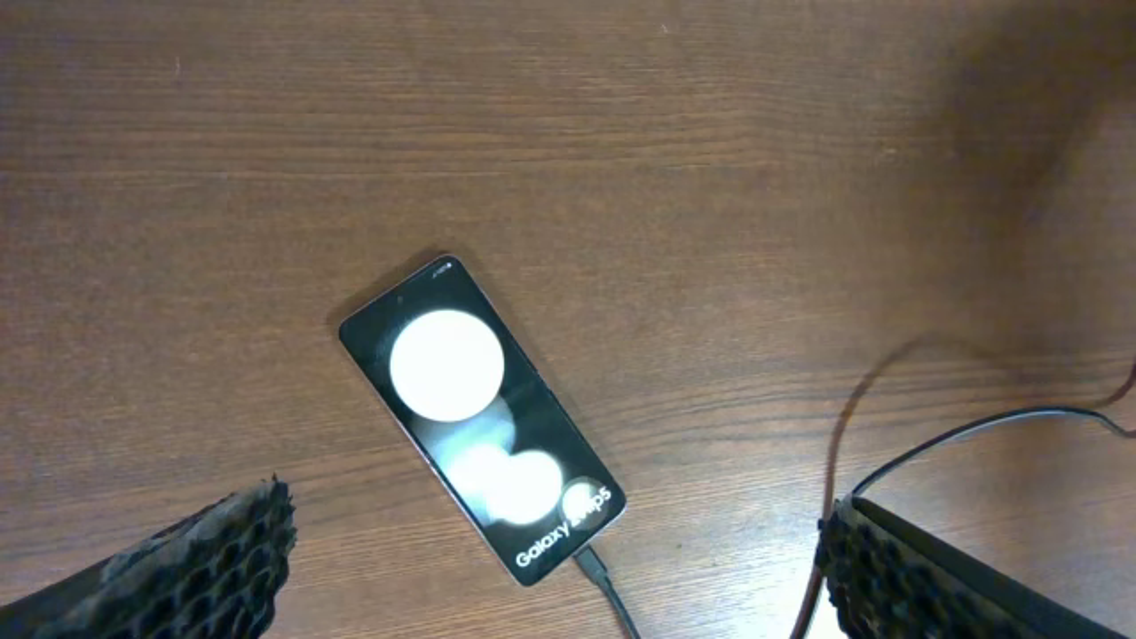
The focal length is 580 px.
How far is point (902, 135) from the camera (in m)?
0.369
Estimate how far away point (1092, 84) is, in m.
0.408
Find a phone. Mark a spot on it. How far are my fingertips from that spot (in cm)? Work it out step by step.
Where the fingertips would meet: at (563, 524), depth ≈ 9.5 cm
Phone: at (480, 414), depth ≈ 29.2 cm
Ahead = object depth - fingertip depth = 29.2 - 9.5 = 19.7 cm
Right of the fingertips ≈ -4.4 cm
Down from the fingertips ≈ 1.4 cm
Distance = √(ahead² + right² + down²) = √(19.7² + (-4.4)² + 1.4²) = 20.2 cm
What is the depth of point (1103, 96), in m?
0.409
